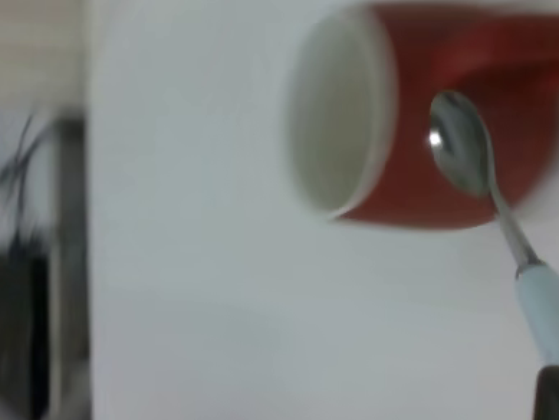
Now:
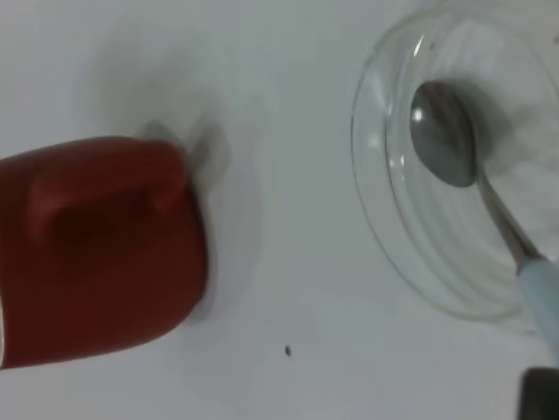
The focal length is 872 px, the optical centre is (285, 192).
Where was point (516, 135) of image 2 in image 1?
out of view
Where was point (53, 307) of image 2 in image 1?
[424, 169]
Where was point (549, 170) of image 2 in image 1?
out of view
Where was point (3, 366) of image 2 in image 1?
[343, 217]
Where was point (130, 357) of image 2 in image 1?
[371, 241]
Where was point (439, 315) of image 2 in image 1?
out of view
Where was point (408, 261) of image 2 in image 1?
out of view
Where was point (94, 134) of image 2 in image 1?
[402, 1]
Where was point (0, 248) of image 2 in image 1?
[396, 92]
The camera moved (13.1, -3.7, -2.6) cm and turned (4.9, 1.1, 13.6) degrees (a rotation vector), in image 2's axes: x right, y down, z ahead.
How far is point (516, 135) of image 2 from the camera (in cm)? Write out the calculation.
In image 1: out of view, so can't triangulate
Estimated depth ≈ 21.3 cm
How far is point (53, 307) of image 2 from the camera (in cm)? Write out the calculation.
In image 1: (424, 169)
Lens distortion: small
Without the rotation = (424, 169) rotated by (-4.9, -1.1, -13.6) degrees = (407, 213)
Parallax in x = 407 - 53 = 354 px
Pixels from centre = 407 - 285 = 122 px
Depth = (focal length · move right - pixels from centre · move ahead) / parallax = (872 · 13.1 - 122 · (-2.6)) / 354 = (11423.2 - (-317.2)) / 354 = 11740.4 / 354 = 33.2 cm
